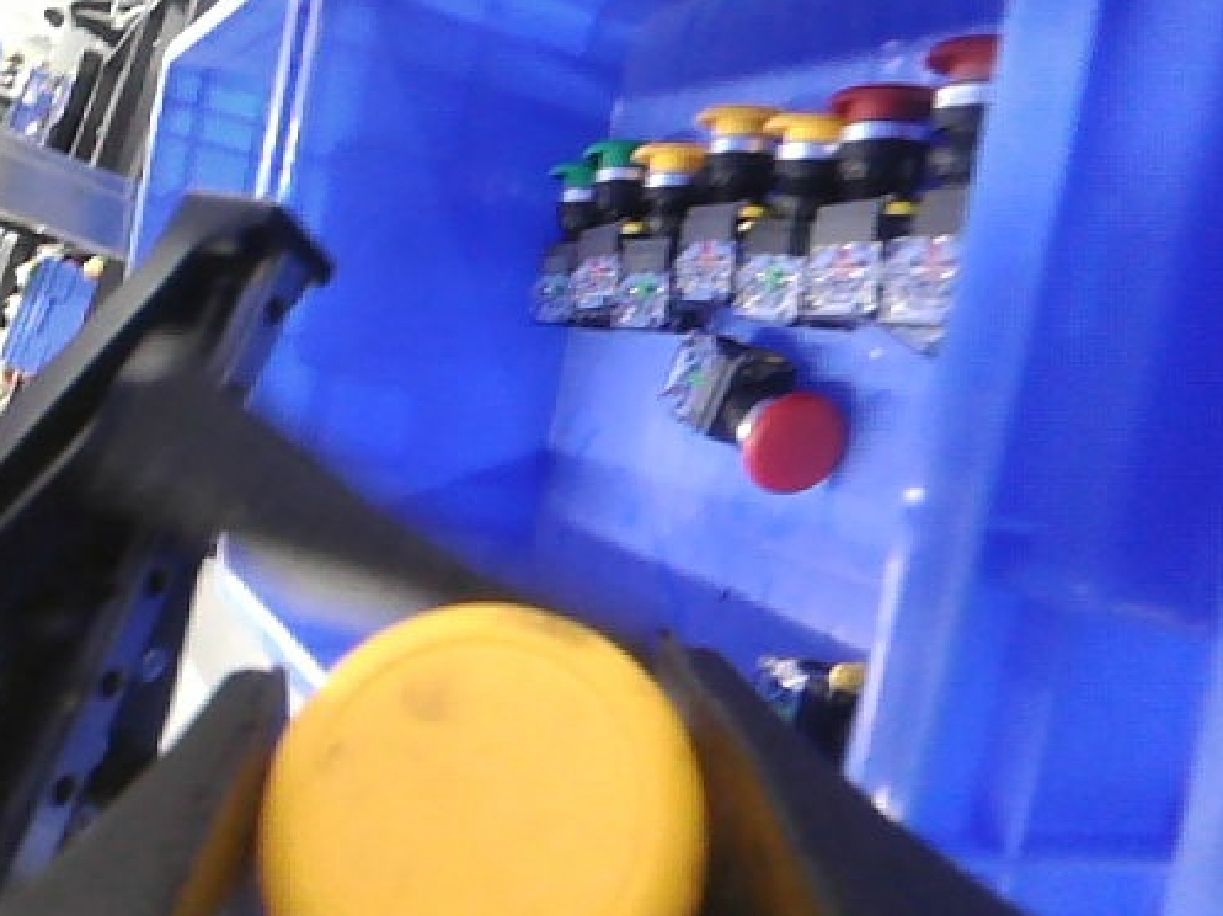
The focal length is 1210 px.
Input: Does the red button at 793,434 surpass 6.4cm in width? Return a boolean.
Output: False
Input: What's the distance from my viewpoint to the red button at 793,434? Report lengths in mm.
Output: It's roughly 421mm from the lens.
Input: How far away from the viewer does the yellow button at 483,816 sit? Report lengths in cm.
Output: Close to 9.9cm.
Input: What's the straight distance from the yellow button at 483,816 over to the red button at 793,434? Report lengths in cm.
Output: About 34.3cm.
